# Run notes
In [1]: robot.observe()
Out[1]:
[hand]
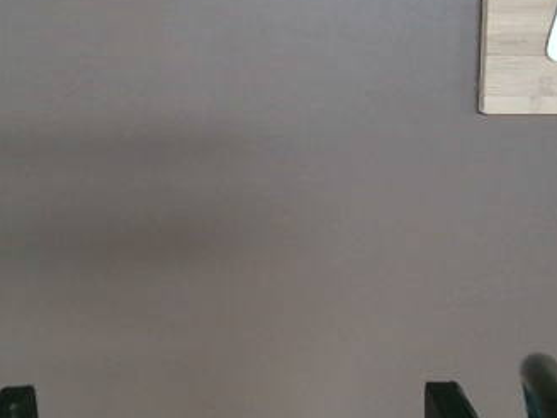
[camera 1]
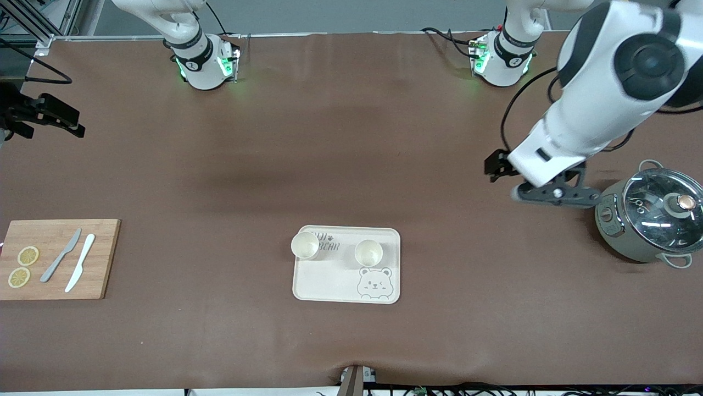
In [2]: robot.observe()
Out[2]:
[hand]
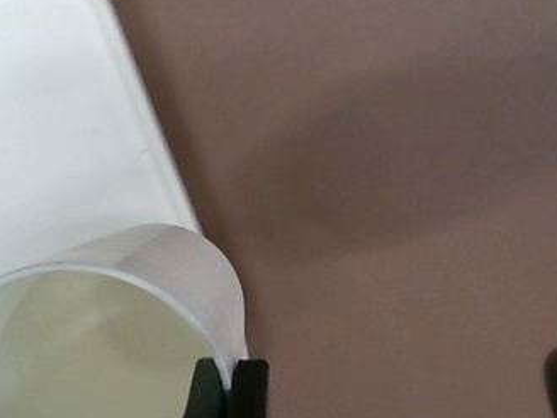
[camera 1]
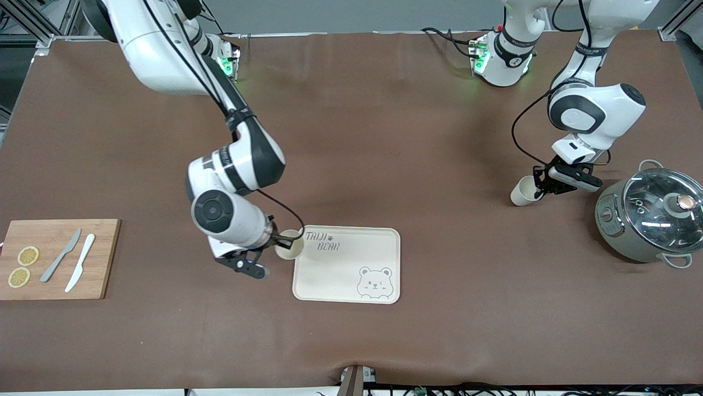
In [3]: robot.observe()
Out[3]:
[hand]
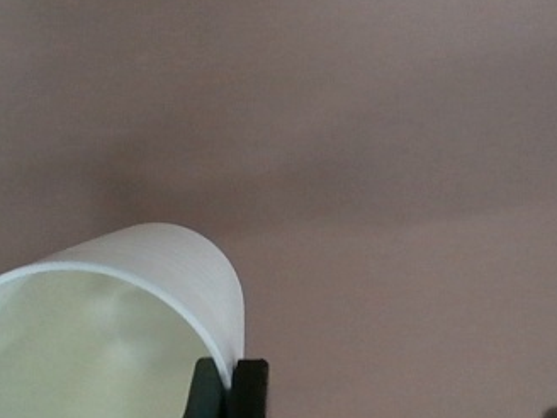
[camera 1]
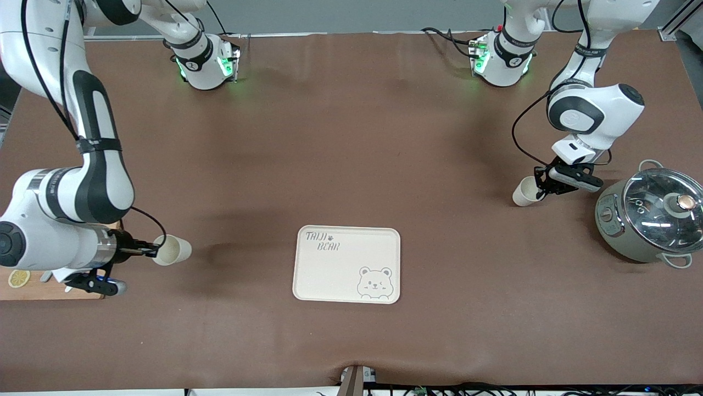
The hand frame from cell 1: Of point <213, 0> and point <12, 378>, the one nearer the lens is point <213, 0>.
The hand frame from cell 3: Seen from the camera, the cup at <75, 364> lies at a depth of 22.9 centimetres.
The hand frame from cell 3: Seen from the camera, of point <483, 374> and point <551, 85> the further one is point <483, 374>.
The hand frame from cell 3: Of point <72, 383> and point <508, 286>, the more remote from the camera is point <508, 286>.
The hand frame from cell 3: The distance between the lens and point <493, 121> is 29.6 centimetres.
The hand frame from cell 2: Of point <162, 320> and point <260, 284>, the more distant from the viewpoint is point <260, 284>.
